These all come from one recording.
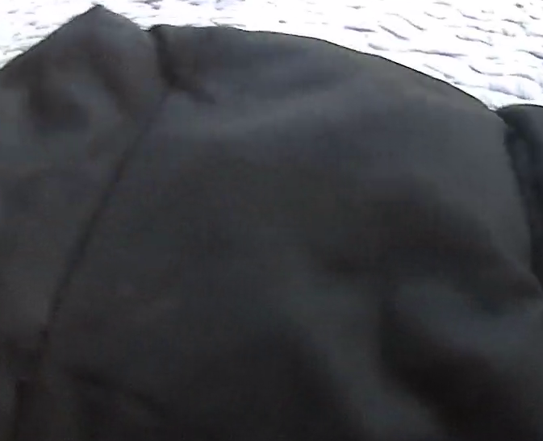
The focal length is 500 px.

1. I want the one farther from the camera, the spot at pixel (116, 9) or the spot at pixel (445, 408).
Of the two, the spot at pixel (116, 9) and the spot at pixel (445, 408), the farther is the spot at pixel (116, 9).
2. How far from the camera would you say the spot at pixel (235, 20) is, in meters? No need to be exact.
The depth of the spot at pixel (235, 20) is 0.33m.
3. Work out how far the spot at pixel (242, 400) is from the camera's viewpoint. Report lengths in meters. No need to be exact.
The spot at pixel (242, 400) is at a depth of 0.12m.
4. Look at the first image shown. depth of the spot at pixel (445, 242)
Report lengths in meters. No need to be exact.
In camera coordinates, the spot at pixel (445, 242) has a depth of 0.13m.
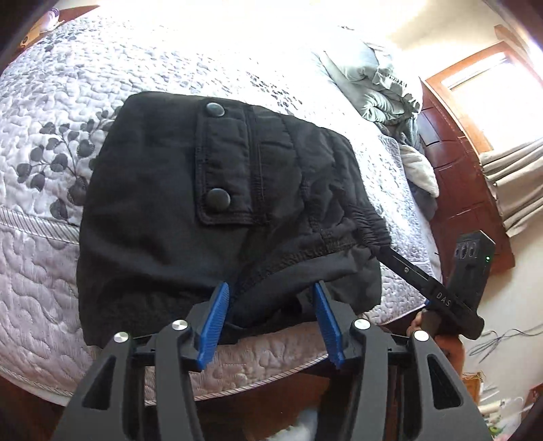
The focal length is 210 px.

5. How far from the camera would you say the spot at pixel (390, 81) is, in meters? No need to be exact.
The spot at pixel (390, 81) sits 0.75m from the camera.
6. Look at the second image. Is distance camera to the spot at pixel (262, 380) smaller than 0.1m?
no
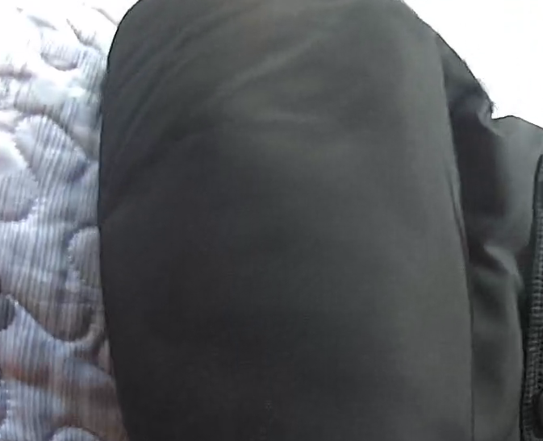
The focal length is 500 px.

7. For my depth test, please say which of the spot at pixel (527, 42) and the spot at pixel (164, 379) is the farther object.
Between the spot at pixel (164, 379) and the spot at pixel (527, 42), the one that lies farther from the camera is the spot at pixel (527, 42).
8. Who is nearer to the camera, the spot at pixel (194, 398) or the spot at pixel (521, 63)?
In this photo, of the spot at pixel (194, 398) and the spot at pixel (521, 63), the one closer to the camera is the spot at pixel (194, 398).
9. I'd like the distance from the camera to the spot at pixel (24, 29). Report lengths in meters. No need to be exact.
The range from the camera to the spot at pixel (24, 29) is 0.18m.
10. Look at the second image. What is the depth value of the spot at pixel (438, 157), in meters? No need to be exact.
Along the camera's viewing axis, the spot at pixel (438, 157) is 1.07m out.
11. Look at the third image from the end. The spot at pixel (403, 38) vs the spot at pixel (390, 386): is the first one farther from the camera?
yes
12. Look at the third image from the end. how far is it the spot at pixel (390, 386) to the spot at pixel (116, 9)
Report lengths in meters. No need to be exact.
The spot at pixel (390, 386) and the spot at pixel (116, 9) are 0.37m apart.
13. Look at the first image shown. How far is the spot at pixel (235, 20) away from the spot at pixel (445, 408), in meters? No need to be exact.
The estimated distance from the spot at pixel (445, 408) to the spot at pixel (235, 20) is 0.29m.
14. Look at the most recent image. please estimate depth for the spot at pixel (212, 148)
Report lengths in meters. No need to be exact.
The camera is separated from the spot at pixel (212, 148) by 0.10m.
